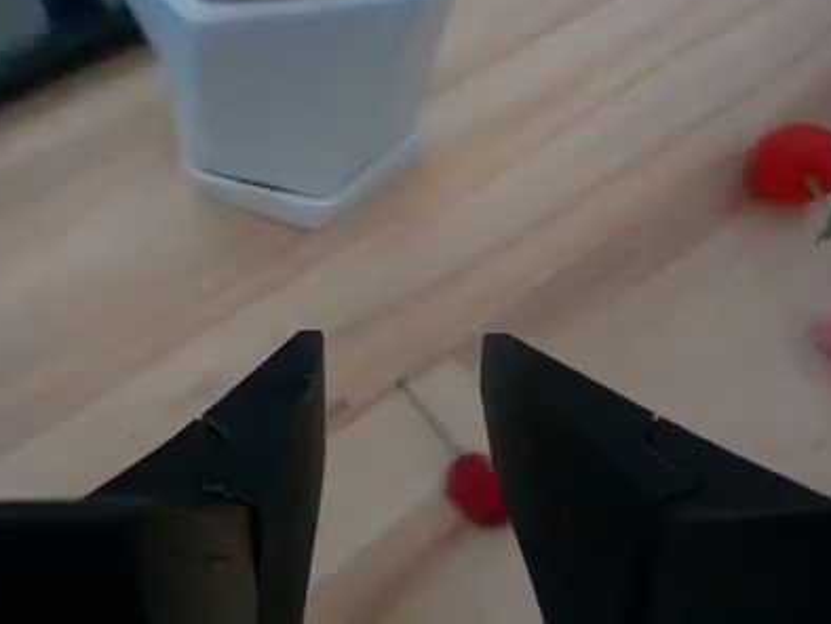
how much do i slide the jaws over and up or down so they're lined up on the cherry at pixel (475, 485)
(in mm)
About 42 mm right and 121 mm down.
